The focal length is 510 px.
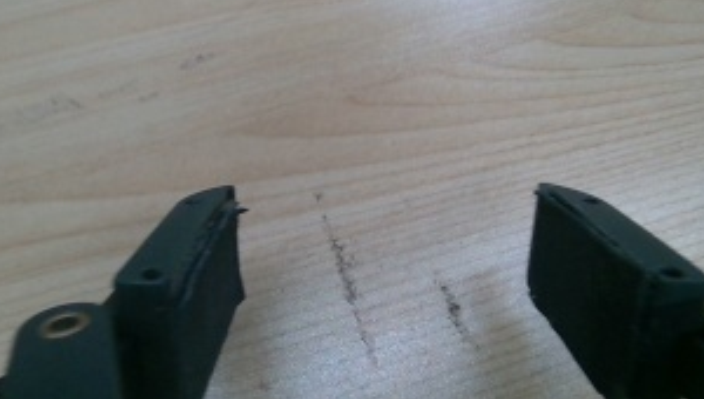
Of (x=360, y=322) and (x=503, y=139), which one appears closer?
(x=360, y=322)

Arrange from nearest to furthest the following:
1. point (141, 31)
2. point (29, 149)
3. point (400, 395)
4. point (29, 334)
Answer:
point (29, 334)
point (400, 395)
point (29, 149)
point (141, 31)

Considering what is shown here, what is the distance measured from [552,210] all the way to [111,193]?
10.2 cm

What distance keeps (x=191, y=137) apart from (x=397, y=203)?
5.8 centimetres

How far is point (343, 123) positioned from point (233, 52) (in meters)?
0.041

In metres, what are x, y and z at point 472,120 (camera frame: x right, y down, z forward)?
(0.033, -0.021, 0.140)

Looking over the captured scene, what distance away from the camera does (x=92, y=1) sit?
0.158 meters

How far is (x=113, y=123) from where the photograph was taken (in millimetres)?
136

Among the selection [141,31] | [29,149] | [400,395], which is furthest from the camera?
[141,31]

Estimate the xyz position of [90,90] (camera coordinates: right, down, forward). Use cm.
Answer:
(-7.4, -3.1, 14.1)

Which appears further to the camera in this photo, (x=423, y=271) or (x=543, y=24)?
(x=543, y=24)

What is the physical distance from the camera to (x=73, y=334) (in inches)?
2.50

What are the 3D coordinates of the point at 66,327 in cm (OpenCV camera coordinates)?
(-3.8, 1.7, 6.6)

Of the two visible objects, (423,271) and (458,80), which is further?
(458,80)

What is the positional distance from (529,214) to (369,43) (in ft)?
0.223

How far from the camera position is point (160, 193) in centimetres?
12.7

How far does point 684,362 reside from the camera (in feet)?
0.232

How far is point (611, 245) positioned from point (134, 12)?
148 millimetres

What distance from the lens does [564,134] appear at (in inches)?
5.46

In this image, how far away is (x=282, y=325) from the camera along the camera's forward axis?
11.3 centimetres

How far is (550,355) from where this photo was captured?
112 millimetres

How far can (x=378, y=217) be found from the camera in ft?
0.412

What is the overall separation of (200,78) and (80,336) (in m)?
0.097
